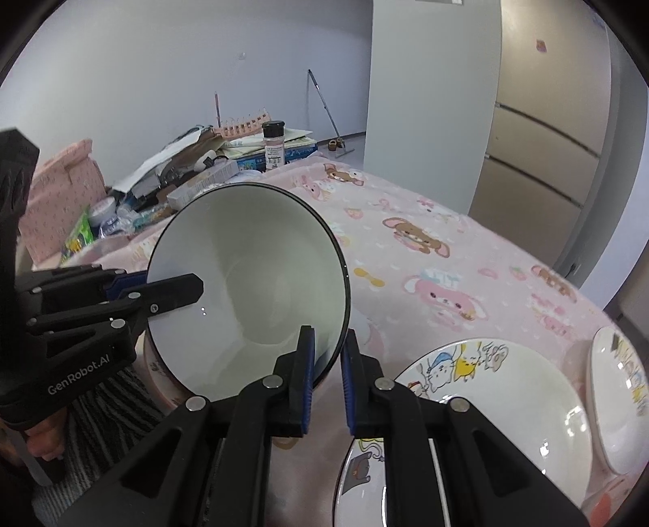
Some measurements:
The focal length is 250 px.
I want to know how far point [251, 198] is from the camera. (in mm) Reply in plain English.
Along the camera's viewing axis, point [251, 198] is 129 mm out.
How far is point [476, 152] from where the picture was taken? (in mm) Reply in plain English.
The camera depth at point [476, 152] is 1231 mm.
Say the depth of point [448, 125]. (in mm) Reply in plain English.
Point [448, 125] has a depth from the camera of 1252 mm.
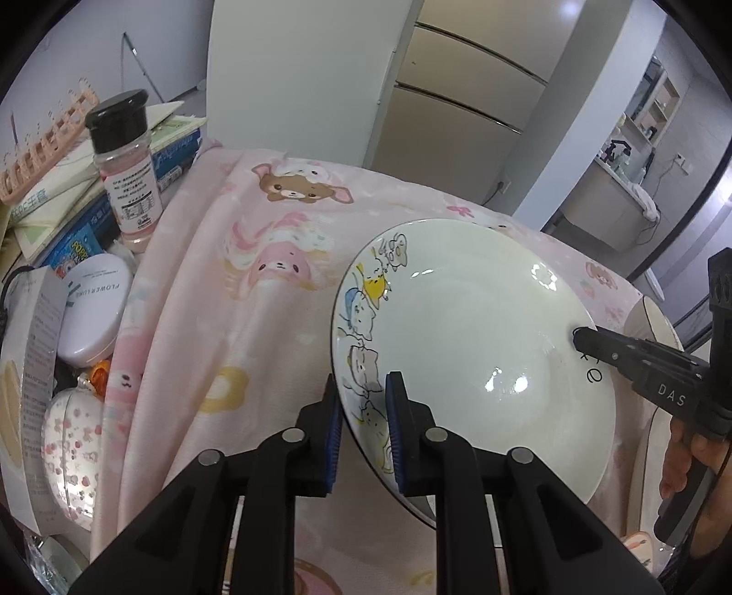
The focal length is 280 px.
I want to know how far point [147, 191] is from the camera. (in mm) Reply in plain English.
Along the camera's viewing axis, point [147, 191] is 124 mm out.
How far is point [587, 180] from where the picture was taken? (in mm) Reply in plain English.
The camera depth at point [587, 180] is 1022 mm.
Say the depth of point [204, 160]. (in mm) Reply in plain English.
Point [204, 160] has a depth from the camera of 186 mm.
